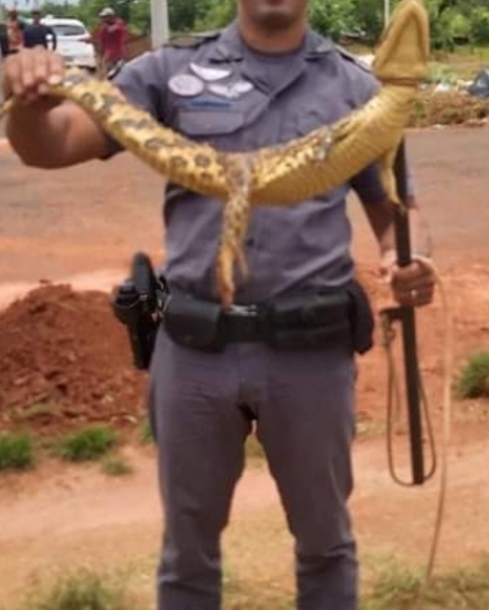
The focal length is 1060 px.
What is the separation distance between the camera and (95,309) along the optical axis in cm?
589

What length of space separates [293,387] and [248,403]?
106mm

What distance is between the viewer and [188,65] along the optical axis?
2.29m

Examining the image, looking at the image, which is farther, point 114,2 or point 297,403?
point 114,2

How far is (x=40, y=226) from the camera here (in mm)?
9014

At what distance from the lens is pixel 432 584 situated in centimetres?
340

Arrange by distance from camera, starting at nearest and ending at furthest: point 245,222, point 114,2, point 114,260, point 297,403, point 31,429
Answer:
point 245,222 → point 297,403 → point 31,429 → point 114,260 → point 114,2

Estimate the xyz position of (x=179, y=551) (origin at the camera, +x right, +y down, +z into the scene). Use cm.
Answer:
(-15, 58, 254)

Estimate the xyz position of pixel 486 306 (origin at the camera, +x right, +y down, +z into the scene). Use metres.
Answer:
(1.43, 0.01, 6.26)

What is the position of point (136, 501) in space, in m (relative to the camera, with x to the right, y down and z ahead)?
(-0.43, 0.79, 4.35)

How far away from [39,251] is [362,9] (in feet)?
55.6

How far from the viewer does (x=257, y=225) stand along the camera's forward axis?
7.41 ft

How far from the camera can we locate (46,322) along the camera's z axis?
5.69 meters

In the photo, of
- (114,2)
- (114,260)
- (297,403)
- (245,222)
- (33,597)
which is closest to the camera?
(245,222)

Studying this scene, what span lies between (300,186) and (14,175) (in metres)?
9.97

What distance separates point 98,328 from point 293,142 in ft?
12.5

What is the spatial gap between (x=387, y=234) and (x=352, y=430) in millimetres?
465

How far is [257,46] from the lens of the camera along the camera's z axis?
7.51 ft

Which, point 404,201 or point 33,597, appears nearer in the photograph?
point 404,201

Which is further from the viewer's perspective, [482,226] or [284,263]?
[482,226]

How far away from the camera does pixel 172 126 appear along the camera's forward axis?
2.31m

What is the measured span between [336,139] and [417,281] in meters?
0.53

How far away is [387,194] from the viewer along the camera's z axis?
2.21 metres
